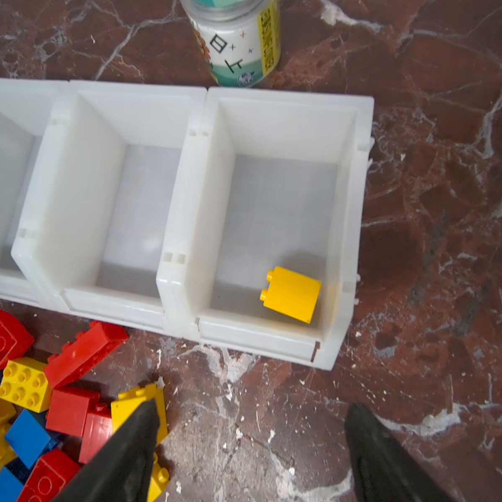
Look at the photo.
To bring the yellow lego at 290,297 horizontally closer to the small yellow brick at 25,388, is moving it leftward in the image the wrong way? no
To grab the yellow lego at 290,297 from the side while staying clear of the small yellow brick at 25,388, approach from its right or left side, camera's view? right
